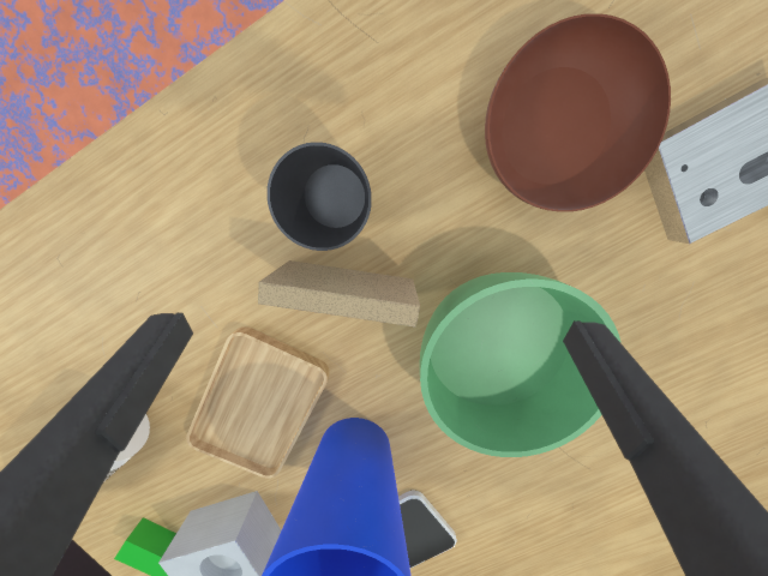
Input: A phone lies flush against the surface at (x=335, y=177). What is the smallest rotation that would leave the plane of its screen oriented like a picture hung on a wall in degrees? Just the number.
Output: 90
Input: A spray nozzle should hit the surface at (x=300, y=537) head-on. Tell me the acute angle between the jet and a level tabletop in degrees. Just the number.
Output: 7
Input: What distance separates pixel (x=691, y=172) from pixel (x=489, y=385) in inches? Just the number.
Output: 7.5
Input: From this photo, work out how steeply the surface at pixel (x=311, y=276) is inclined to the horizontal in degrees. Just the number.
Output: 90
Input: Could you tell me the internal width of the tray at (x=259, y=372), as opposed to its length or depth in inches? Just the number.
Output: 3.0
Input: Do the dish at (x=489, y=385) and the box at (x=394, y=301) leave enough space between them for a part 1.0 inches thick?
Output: no
